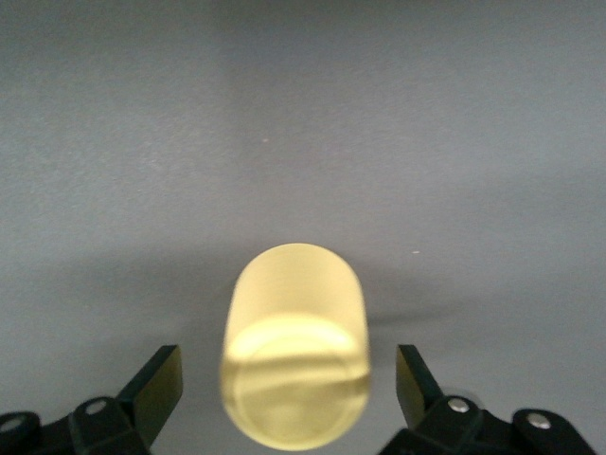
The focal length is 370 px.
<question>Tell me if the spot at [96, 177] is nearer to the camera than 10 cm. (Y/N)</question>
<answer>N</answer>
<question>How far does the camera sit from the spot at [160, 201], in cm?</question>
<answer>It's about 19.9 cm away.</answer>
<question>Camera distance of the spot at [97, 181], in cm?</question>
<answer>19.7 cm.</answer>
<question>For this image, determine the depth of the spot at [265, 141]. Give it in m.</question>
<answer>About 0.195 m from the camera.</answer>
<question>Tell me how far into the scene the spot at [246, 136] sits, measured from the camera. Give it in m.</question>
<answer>Its depth is about 0.195 m.</answer>
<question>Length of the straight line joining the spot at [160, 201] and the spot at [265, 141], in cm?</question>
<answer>Around 6.6 cm, point to point.</answer>
